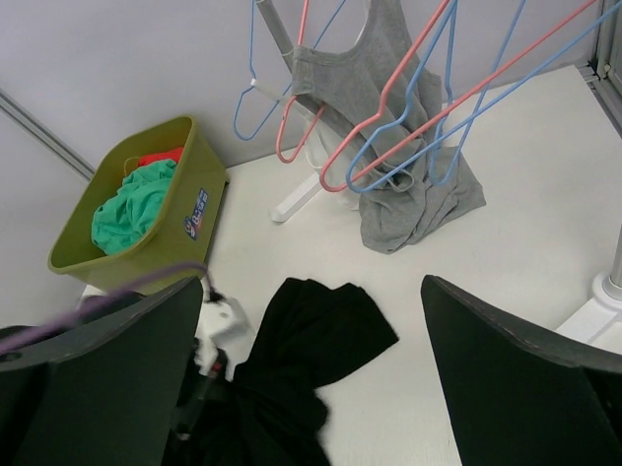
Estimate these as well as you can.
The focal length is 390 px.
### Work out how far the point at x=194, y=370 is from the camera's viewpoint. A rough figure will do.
41 cm.

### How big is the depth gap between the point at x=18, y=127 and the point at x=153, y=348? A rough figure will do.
81 cm.

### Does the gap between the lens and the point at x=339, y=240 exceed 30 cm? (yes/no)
Yes.

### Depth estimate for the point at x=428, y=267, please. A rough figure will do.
57 cm.

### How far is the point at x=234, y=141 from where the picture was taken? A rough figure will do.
94 cm.

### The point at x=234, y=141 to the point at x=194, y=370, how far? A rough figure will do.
65 cm.

